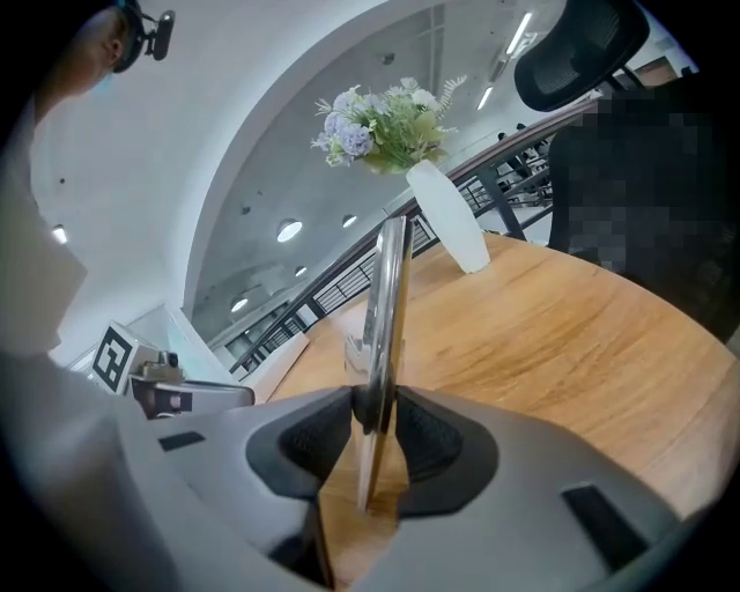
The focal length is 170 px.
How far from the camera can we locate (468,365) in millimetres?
152

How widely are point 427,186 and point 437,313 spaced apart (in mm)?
207

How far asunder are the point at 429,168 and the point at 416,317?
25.2cm

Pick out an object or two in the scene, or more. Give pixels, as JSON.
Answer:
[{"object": "metal clip", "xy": [387, 313]}]

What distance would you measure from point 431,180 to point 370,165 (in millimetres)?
104

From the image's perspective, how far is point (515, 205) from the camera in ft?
8.395

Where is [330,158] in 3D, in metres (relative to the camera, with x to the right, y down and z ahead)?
(-0.075, -0.251, 0.251)

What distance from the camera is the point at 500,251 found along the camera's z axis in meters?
0.290

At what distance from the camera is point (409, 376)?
195mm

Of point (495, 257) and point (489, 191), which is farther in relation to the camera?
point (489, 191)

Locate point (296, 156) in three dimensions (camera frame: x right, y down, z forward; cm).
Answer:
(-146.7, -280.5, 263.6)

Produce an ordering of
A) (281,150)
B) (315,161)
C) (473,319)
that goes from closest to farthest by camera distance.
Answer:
(473,319)
(281,150)
(315,161)

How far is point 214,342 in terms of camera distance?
410.6cm

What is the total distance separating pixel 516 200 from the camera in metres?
2.503

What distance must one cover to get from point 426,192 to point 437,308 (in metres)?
0.194

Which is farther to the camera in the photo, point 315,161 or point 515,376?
point 315,161

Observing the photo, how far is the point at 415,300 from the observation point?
0.376 m

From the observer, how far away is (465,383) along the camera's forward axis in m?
0.139
